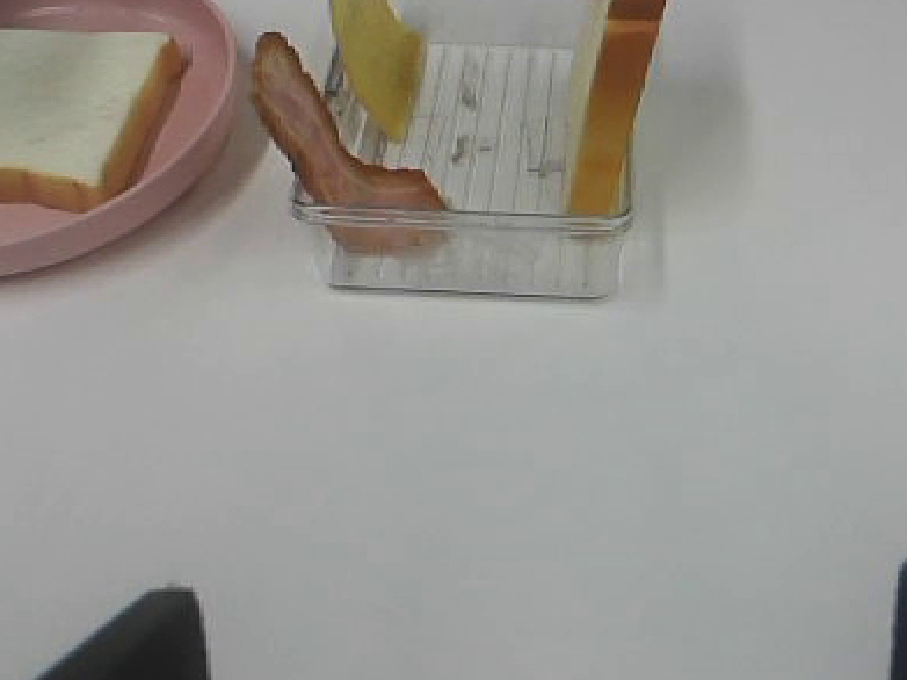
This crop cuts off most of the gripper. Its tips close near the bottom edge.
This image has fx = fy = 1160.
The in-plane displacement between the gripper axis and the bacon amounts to 0.085m to the left and 0.004m up.
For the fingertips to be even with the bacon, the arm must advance 0.342m.
